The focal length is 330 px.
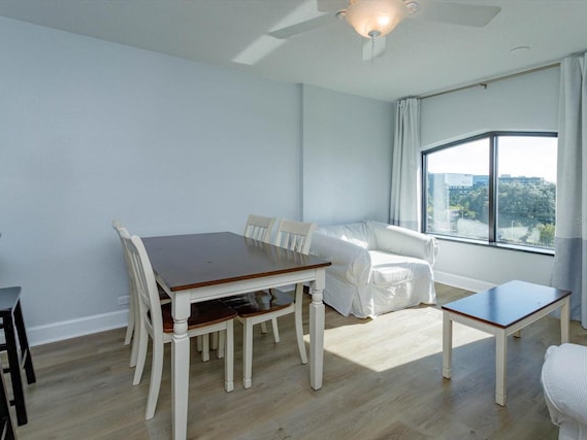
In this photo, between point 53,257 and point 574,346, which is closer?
point 574,346

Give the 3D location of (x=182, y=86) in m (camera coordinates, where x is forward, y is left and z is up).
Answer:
(3.04, 1.02, 1.23)

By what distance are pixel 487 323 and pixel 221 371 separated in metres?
1.67

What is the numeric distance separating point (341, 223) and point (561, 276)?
88.2 inches

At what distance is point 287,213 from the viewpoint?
380 cm

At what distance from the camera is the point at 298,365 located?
7.50 ft

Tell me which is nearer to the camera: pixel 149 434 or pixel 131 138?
pixel 149 434

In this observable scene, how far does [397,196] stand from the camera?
464 centimetres

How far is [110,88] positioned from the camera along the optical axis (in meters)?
2.72

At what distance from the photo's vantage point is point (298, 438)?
161cm

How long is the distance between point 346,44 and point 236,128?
1285mm

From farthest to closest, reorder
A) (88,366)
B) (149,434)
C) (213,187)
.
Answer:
(213,187) > (88,366) > (149,434)

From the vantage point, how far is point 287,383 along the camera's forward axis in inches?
81.3

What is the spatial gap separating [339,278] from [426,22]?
2.23 meters

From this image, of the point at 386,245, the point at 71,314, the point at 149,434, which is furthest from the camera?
the point at 386,245

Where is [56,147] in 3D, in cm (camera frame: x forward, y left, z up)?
(254, 184, 56)

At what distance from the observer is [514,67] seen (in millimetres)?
3353

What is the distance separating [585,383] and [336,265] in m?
2.33

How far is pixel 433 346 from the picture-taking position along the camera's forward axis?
258 centimetres

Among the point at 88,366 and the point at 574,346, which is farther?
the point at 88,366

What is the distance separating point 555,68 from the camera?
129 inches

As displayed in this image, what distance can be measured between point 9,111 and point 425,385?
341cm

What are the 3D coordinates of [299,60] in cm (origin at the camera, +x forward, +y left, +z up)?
(308, -6, 147)
